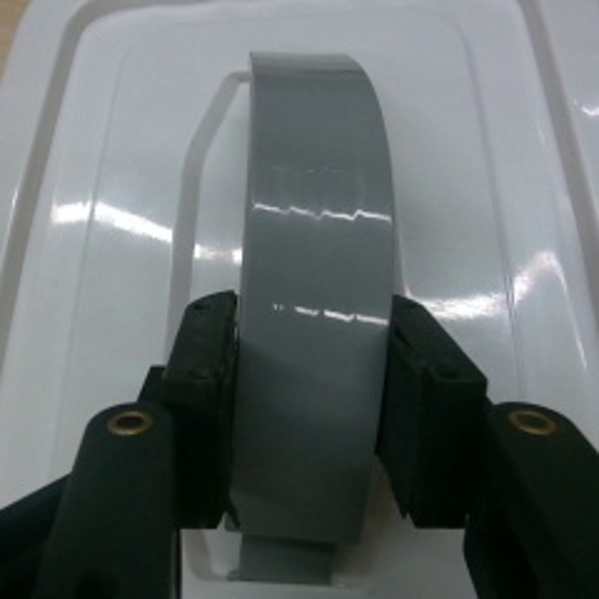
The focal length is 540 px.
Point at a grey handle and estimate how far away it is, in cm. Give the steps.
Position in the image: (318, 263)
Endpoints: (237, 314), (389, 324)
Size in the image = √((389 − 237)² + (324 − 314)²) = 152 px
True size ≈ 2.3 cm
Depth = focal length × true size / size in the image = 540 × 2.3 / 152 = 8.2 cm
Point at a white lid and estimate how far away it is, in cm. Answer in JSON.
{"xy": [585, 250], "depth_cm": 13.2}
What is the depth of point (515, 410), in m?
0.070
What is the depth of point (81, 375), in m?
0.134
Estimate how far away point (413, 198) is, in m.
0.142
